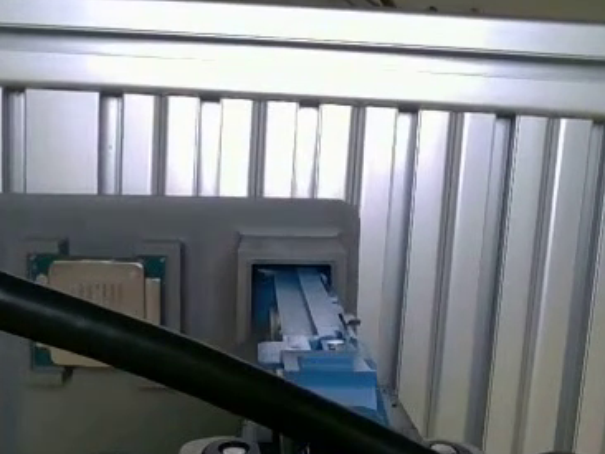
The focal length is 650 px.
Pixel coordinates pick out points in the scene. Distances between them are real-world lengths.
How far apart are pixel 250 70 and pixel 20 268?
4.74 inches

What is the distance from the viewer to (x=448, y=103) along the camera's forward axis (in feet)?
0.882

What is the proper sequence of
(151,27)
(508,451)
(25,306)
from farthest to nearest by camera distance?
(508,451)
(151,27)
(25,306)

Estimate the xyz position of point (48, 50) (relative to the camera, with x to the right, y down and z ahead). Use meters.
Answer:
(-0.102, -0.071, 0.258)

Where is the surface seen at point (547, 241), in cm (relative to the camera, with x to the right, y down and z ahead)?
(10.3, 0.6, 27.8)

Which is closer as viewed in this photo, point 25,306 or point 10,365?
point 25,306

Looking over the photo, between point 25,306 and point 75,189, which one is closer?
point 25,306

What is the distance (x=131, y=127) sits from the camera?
26.2 centimetres

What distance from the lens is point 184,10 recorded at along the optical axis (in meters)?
0.259

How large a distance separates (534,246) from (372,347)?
0.263ft

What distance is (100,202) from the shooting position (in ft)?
0.846

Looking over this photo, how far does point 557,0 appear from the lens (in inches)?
45.28

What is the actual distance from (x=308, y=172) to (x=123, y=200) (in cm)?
7.6

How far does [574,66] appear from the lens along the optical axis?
0.891 feet

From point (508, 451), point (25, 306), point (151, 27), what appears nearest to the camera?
point (25, 306)

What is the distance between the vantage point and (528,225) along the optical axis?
10.90 inches

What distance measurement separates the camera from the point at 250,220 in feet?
0.854

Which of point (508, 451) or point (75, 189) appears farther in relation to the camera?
point (508, 451)

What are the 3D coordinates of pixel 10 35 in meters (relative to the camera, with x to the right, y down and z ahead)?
(-0.118, -0.077, 0.257)

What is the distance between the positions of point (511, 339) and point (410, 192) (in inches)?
3.04

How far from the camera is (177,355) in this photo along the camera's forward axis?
83mm

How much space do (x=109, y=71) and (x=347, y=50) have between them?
0.317ft

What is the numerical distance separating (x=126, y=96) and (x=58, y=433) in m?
0.144
